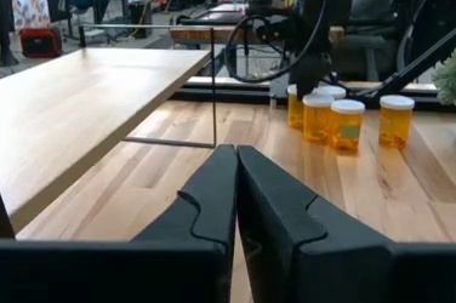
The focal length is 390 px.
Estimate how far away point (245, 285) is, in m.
0.331
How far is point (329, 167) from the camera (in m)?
0.523
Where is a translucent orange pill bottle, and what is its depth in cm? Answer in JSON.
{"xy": [395, 112], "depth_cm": 56.1}
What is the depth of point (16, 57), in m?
4.861
